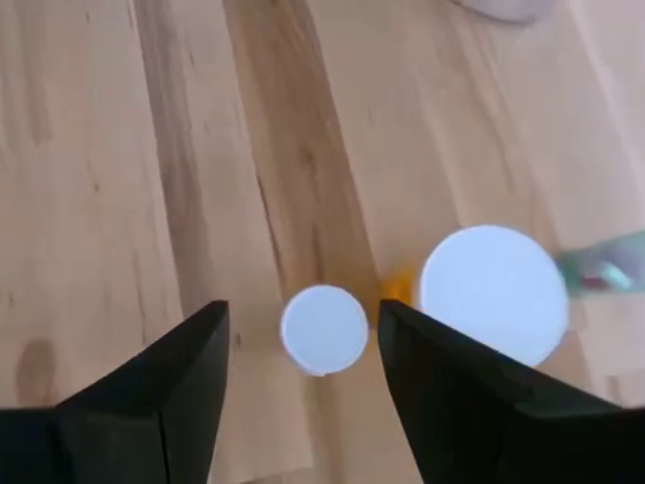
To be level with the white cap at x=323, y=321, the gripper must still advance 1.8 cm.
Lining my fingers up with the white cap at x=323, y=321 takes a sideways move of 0.6 cm to the right.
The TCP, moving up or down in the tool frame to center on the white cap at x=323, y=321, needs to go 1.3 cm down.
